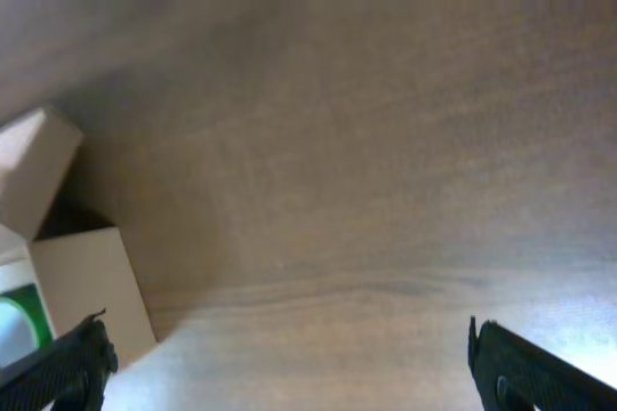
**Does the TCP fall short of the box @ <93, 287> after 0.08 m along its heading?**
Yes.

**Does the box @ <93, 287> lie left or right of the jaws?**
Left.

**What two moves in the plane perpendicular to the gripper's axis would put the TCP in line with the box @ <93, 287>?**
Left: 0.183 m; down: 0.136 m.

